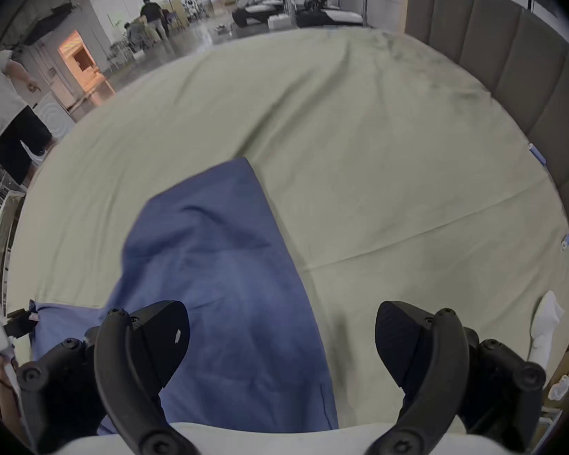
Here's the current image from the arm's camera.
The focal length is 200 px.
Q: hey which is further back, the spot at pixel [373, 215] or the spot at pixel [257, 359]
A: the spot at pixel [373, 215]
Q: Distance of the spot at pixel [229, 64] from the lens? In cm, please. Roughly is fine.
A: 34cm
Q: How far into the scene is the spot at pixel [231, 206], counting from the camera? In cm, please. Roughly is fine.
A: 18cm
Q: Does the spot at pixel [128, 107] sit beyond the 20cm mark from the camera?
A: yes
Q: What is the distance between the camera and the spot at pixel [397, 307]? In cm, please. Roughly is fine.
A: 8cm
